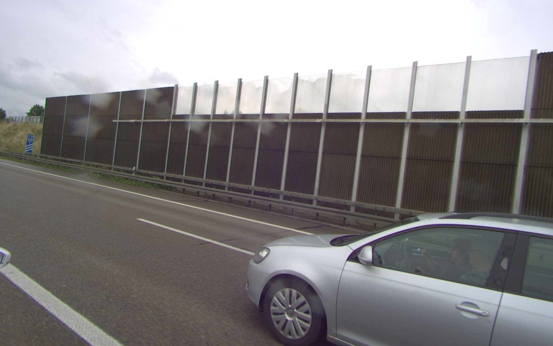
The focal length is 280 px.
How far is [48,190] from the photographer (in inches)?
447

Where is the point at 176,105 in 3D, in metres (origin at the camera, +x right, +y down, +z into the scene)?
(-7.46, -5.36, 20.97)

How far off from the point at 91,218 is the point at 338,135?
35.5ft

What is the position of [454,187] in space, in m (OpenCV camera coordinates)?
(7.17, 0.26, 11.52)

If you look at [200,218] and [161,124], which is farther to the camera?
[161,124]

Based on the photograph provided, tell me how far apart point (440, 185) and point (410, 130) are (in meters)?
2.62

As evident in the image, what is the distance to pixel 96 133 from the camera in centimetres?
2608

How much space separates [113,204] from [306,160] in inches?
352

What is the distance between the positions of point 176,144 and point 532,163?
19388 millimetres

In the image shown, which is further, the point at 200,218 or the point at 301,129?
the point at 301,129

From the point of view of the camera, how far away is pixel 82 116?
90.7 ft

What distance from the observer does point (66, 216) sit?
7061mm

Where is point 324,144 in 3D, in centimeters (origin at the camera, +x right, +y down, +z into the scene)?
(237, -175, 1450)

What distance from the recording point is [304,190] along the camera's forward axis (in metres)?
14.9

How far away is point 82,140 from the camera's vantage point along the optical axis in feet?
89.8

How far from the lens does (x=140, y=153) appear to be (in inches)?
886

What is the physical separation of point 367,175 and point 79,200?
1163 centimetres

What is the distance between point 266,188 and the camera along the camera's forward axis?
15927mm

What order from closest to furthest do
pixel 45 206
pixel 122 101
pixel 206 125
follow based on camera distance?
pixel 45 206, pixel 206 125, pixel 122 101

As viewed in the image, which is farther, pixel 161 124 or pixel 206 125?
pixel 161 124

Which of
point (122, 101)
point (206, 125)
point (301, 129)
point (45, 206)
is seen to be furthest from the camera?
point (122, 101)

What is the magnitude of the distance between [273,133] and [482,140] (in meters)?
9.68

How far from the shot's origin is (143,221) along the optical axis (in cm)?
766
